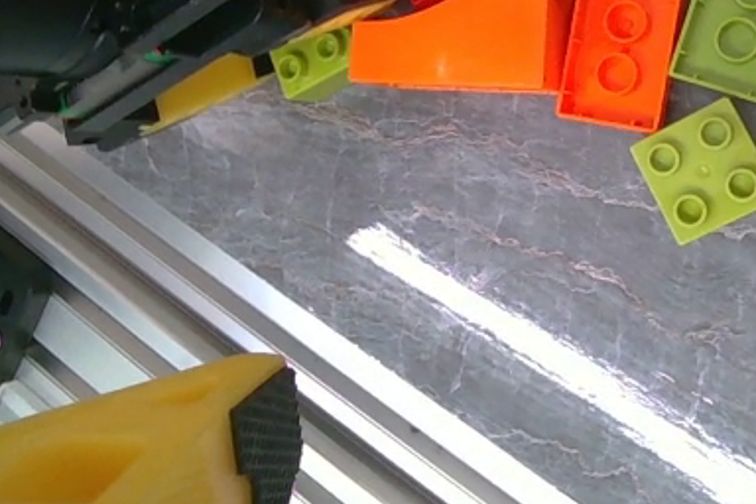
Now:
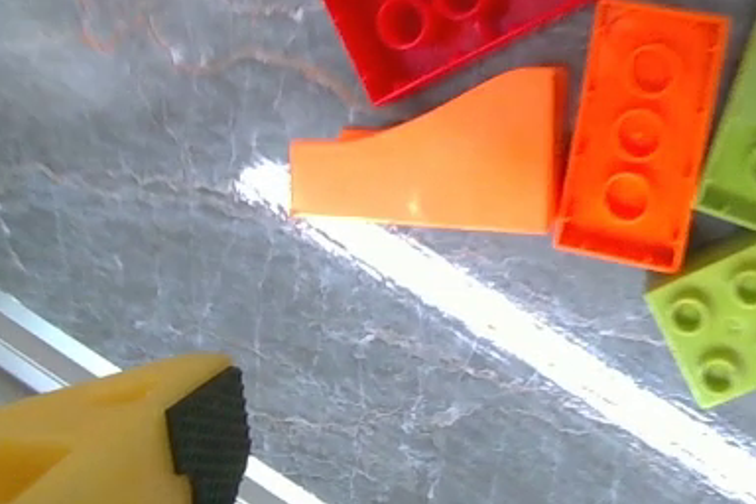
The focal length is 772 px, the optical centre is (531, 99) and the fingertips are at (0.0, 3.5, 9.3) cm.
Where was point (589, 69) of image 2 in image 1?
out of view
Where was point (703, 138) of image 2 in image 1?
[677, 20]
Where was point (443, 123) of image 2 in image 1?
[462, 5]
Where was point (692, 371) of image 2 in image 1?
[669, 209]
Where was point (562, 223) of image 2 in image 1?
[562, 94]
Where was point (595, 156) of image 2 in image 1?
[590, 42]
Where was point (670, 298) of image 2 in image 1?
[649, 145]
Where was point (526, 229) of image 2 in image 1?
[529, 87]
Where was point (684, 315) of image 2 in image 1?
[660, 158]
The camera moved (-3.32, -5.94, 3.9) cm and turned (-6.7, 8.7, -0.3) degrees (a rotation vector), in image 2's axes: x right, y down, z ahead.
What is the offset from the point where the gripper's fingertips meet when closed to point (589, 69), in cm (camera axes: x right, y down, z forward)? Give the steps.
Match in image 1: out of view, so can't triangulate
Depth by eye ≈ 18.8 cm
Right of the camera = (x - centre x) * depth / focal length = (589 - 531) * 18.8 / 772 = 1.4 cm
Down from the camera = (y - centre y) * depth / focal length = (69 - 99) * 18.8 / 772 = -0.7 cm
Offset = (right, down, depth) - fingertips = (1.4, -0.7, 18.8) - (0.0, 3.5, 9.3) = (1.4, -4.2, 9.5) cm
Is that point where the fingertips would close? no
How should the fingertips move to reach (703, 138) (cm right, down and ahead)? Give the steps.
Match in image 1: (677, 20)
Lens distortion: small
Without the rotation = (677, 20) rotated by (6.7, -8.7, 0.3) degrees = (560, -70)
Parallax in y = -70 - 138 = -208 px
Pixels from centre = -70 - 99 = -169 px
Depth = (focal length * move down - pixels from centre * move ahead) / parallax = (772 * (-5.94) - (-169) * 3.9) / (-208) = (-4585.68 - (-659.1)) / (-208) = -3926.58 / (-208) = 18.9 cm
Right of the camera = (x - centre x) * depth / focal length = (703 - 531) * 18.9 / 772 = 4.2 cm
Down from the camera = (y - centre y) * depth / focal length = (138 - 99) * 18.9 / 772 = 1.0 cm
Offset = (right, down, depth) - fingertips = (4.2, 1.0, 18.9) - (0.0, 3.5, 9.3) = (4.2, -2.5, 9.6) cm
Is that point where the fingertips would close? no
